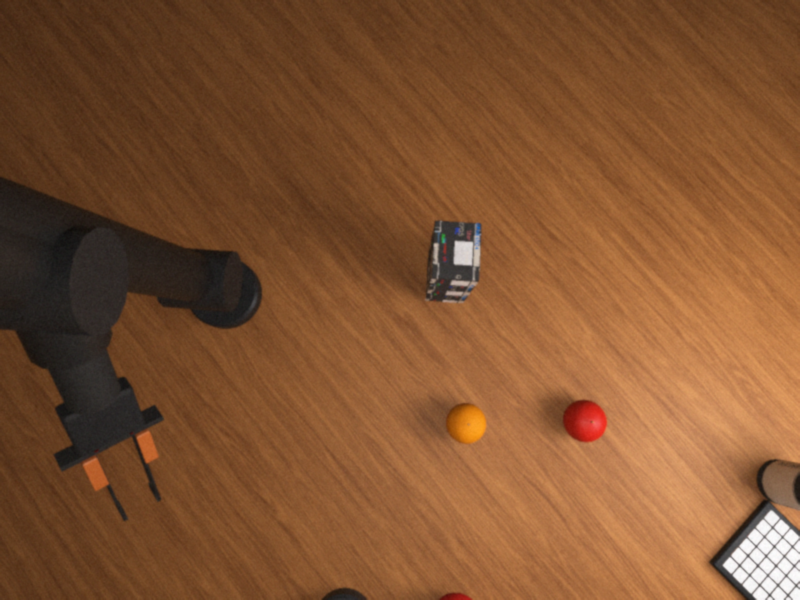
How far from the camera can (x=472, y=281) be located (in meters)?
0.735

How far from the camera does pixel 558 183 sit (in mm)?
945

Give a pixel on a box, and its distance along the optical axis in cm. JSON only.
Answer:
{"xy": [453, 261], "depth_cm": 73.0}

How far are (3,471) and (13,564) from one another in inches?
5.45

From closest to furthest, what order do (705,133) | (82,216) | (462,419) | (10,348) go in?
(82,216)
(462,419)
(10,348)
(705,133)

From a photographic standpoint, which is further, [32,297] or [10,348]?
[10,348]

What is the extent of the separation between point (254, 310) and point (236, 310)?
2.9 centimetres

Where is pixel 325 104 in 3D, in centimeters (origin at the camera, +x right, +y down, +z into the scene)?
(-12.8, -33.6, 96.8)

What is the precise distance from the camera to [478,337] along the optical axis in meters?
0.903

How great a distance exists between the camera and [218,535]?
0.855 meters

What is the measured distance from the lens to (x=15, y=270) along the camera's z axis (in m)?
0.369

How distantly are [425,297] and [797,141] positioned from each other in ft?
2.259

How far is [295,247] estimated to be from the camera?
92.7 centimetres

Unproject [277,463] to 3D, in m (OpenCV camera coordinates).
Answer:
(-0.189, 0.253, 0.872)

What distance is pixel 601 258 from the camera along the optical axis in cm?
92.4

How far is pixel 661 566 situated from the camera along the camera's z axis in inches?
33.39

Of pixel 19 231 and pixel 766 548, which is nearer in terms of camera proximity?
pixel 19 231

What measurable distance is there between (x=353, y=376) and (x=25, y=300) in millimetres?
545
